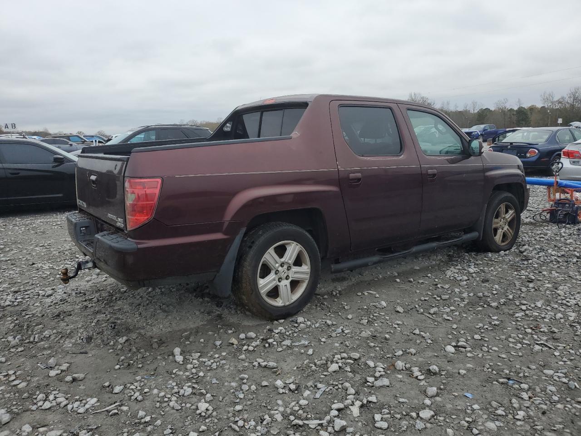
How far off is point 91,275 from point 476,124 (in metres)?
69.5

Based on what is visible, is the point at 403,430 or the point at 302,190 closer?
the point at 403,430

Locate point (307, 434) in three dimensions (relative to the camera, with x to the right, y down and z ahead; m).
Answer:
(0.10, 1.19, 2.39)

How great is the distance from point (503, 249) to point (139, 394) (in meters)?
4.74

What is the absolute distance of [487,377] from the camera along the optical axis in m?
2.86

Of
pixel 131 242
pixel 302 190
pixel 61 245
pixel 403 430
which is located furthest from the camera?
pixel 61 245

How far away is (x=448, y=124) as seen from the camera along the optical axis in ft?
16.7

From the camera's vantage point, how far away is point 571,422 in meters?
2.42

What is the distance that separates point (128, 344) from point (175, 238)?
0.98m

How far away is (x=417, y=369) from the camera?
2.96 m

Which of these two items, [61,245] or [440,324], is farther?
[61,245]

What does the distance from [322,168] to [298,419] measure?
203 centimetres

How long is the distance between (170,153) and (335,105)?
1.67 m

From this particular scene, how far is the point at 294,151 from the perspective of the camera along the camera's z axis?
3631 mm

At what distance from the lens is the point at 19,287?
185 inches

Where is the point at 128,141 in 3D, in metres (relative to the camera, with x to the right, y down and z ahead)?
(-4.18, -1.97, 11.21)

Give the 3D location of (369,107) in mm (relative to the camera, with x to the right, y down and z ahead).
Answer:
(793, -1107, 4344)

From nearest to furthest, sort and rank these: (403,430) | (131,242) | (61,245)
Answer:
1. (403,430)
2. (131,242)
3. (61,245)

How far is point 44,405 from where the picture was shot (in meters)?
2.66

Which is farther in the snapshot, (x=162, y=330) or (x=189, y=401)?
(x=162, y=330)

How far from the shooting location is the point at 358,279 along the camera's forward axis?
15.6ft

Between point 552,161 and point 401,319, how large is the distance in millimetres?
11393

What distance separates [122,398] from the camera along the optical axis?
2.73 m
